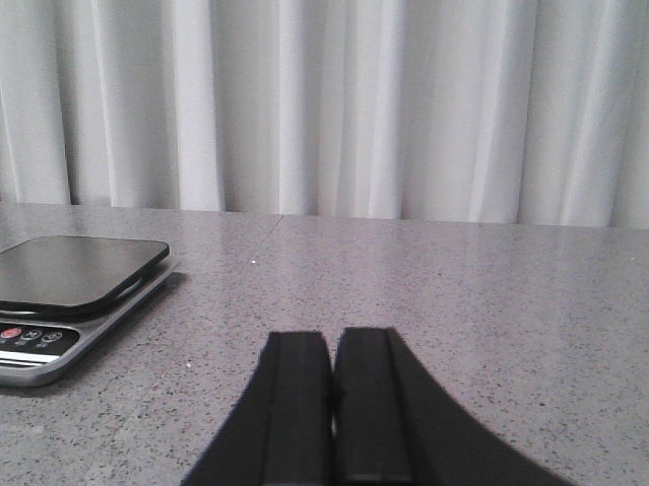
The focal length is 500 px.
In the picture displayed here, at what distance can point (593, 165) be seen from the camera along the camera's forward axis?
66.8 cm

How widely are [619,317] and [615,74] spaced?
1.184ft

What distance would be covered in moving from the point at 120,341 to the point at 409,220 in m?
0.444

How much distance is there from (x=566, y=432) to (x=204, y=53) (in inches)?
23.84

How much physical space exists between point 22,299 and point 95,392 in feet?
0.316

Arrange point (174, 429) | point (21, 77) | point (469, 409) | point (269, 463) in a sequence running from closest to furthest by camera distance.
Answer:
1. point (269, 463)
2. point (174, 429)
3. point (469, 409)
4. point (21, 77)

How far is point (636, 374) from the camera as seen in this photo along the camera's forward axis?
34.0 centimetres

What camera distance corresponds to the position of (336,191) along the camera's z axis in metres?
0.734

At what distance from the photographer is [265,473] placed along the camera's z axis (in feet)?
0.218

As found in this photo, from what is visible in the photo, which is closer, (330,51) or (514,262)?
(514,262)

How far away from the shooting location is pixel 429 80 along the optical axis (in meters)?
0.671

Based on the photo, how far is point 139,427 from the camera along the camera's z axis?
0.917ft

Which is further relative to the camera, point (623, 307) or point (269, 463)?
point (623, 307)

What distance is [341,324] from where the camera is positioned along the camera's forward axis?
40.1 cm

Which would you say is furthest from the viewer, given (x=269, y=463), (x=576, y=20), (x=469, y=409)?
(x=576, y=20)

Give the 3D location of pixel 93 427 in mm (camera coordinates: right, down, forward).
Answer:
(-127, 101, 279)

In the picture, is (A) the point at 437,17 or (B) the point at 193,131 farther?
(B) the point at 193,131

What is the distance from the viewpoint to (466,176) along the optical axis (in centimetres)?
70.6

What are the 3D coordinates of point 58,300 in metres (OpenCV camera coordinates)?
(-0.185, 0.040, 0.350)

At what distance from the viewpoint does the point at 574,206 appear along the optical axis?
68.9 cm

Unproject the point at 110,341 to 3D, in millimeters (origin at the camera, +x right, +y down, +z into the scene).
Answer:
(-156, 72, 368)

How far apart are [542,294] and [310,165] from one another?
37.1 cm

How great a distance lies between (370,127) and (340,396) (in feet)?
2.095
